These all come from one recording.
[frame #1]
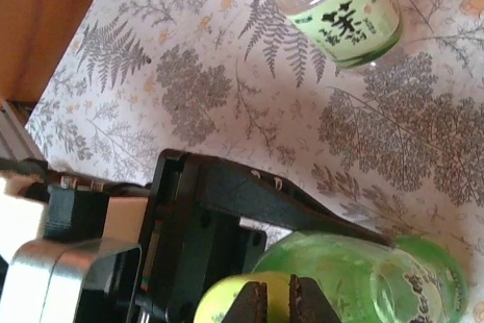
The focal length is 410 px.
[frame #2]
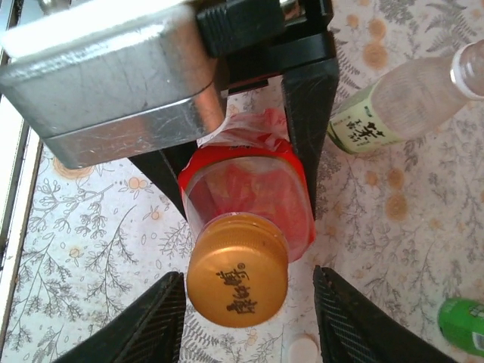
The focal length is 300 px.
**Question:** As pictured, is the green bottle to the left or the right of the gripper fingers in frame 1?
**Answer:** Right.

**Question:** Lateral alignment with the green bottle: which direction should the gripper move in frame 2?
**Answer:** Right.

